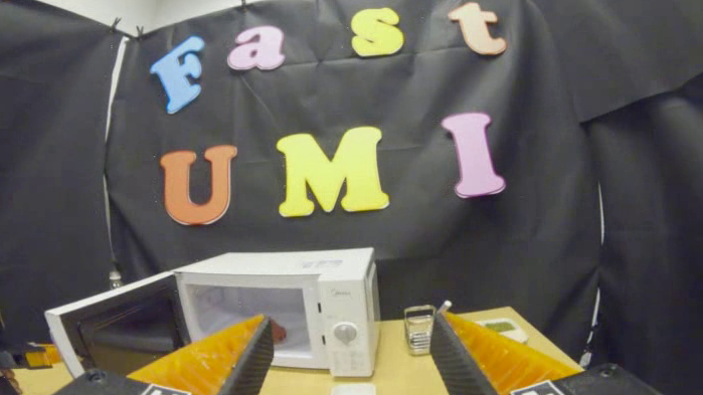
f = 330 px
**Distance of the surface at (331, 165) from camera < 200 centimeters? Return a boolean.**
True

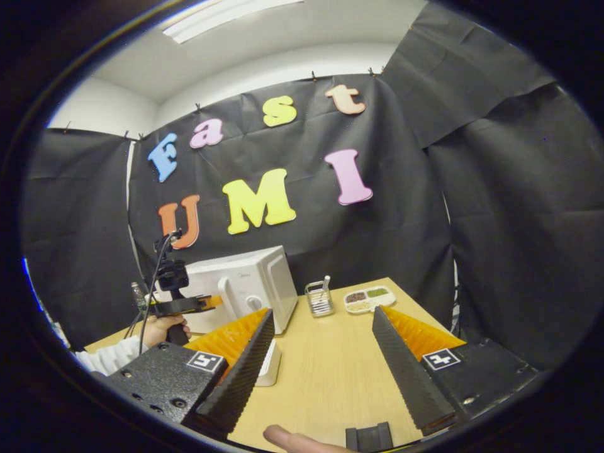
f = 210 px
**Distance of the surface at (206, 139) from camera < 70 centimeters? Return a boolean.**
False

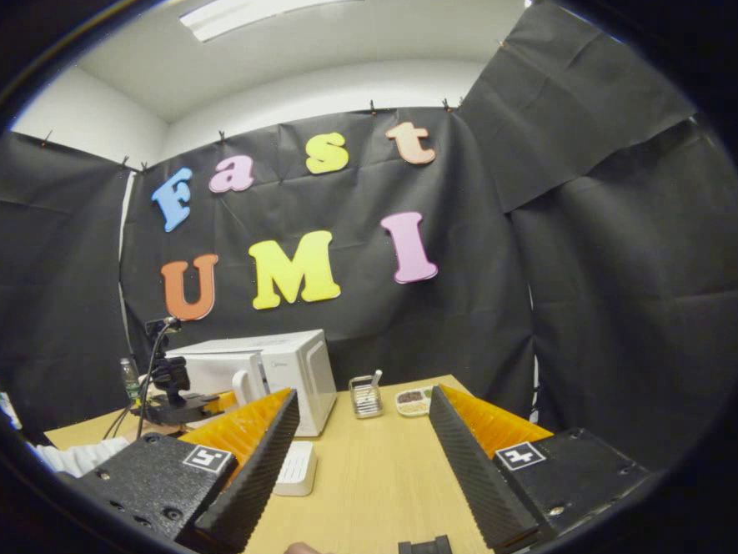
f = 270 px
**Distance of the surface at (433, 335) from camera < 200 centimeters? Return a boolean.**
True

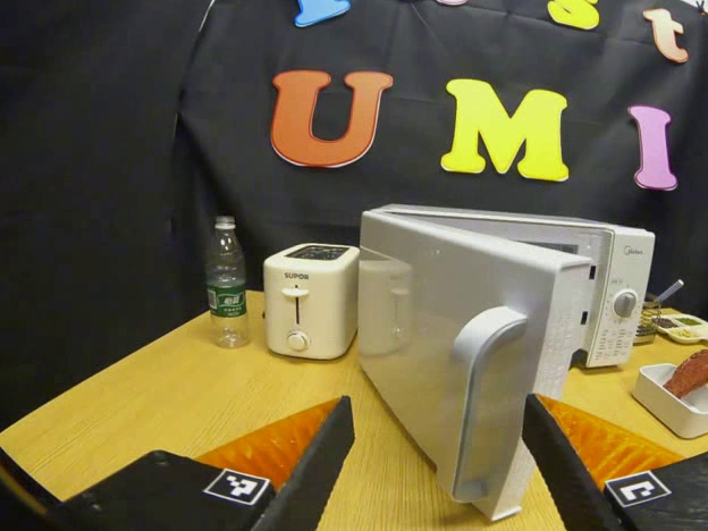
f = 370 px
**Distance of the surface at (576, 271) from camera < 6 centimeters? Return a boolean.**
False

